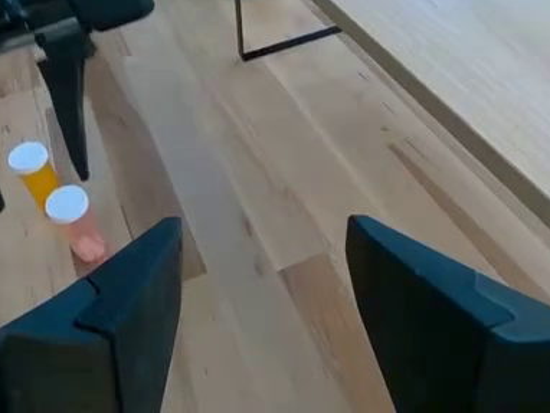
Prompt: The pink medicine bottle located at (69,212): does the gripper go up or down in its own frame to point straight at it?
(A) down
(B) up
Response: A

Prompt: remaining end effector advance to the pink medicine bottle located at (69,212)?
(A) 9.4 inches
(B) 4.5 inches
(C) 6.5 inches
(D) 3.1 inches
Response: C

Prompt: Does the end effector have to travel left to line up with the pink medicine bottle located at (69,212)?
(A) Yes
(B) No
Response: A

